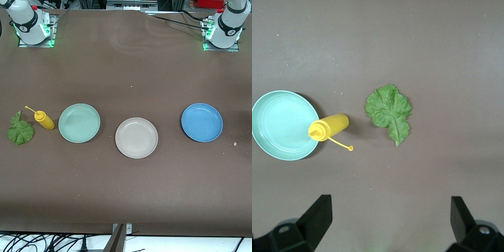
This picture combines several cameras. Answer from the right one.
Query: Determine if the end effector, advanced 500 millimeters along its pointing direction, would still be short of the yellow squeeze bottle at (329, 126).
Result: Nope
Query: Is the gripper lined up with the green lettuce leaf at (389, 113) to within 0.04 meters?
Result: Nope
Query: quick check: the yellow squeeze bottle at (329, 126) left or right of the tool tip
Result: Left
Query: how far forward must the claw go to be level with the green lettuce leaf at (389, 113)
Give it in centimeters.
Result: 40.1 centimeters
